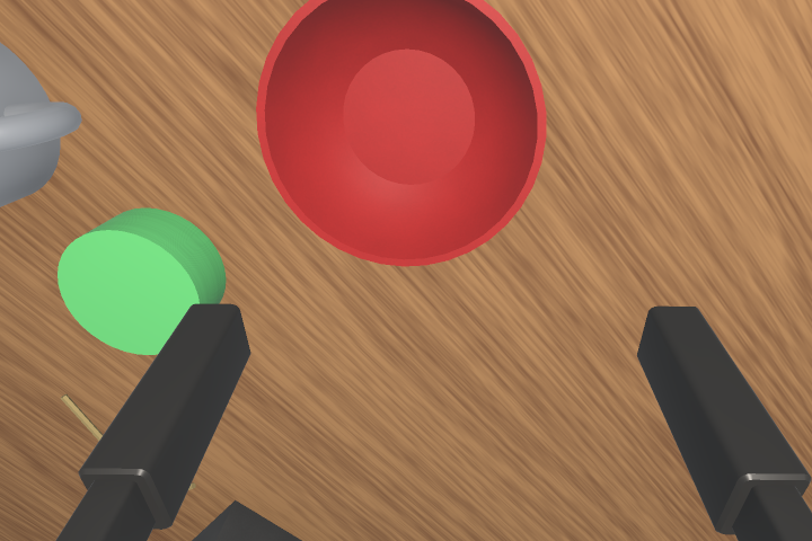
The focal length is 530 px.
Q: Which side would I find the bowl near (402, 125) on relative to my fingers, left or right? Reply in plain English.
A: Left, no doubt.
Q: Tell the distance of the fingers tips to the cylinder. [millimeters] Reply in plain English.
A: 178 mm from the fingertips.
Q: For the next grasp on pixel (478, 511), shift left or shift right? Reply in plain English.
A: Right!
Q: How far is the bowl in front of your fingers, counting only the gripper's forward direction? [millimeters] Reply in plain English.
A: Roughly 134 mm ahead of the tips.
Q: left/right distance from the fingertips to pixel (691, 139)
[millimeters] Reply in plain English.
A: 99 mm right or so.
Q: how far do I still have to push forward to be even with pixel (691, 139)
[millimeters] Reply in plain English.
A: Approx. 132 mm.
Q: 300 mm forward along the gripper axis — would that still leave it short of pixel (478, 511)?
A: nope
